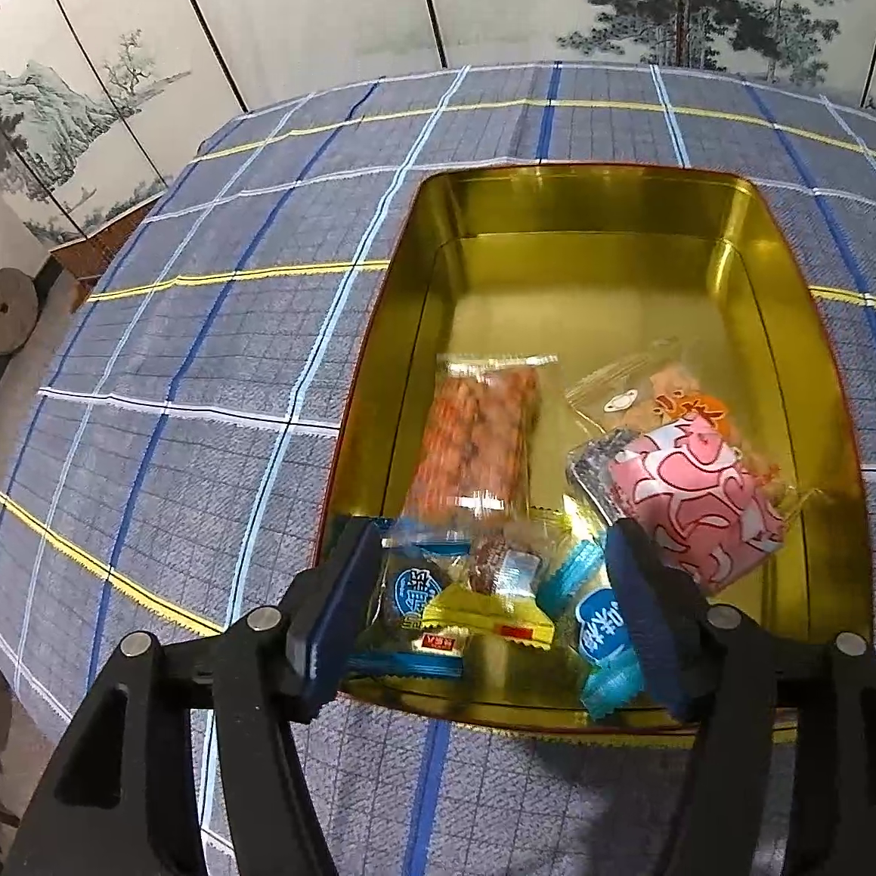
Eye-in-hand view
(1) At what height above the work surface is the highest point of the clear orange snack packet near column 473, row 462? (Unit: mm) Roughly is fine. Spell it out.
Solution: twenty-three millimetres
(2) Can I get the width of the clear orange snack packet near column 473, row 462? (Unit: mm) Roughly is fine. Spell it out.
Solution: forty-two millimetres
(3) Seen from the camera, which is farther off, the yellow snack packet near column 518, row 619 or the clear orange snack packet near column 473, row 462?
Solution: the clear orange snack packet
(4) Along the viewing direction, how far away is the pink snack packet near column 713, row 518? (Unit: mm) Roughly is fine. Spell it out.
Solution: one hundred eight millimetres
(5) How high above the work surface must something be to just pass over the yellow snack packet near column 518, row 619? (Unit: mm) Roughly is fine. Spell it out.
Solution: thirty-six millimetres
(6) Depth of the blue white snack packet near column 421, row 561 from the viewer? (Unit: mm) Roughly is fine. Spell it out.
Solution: one hundred fifty-three millimetres
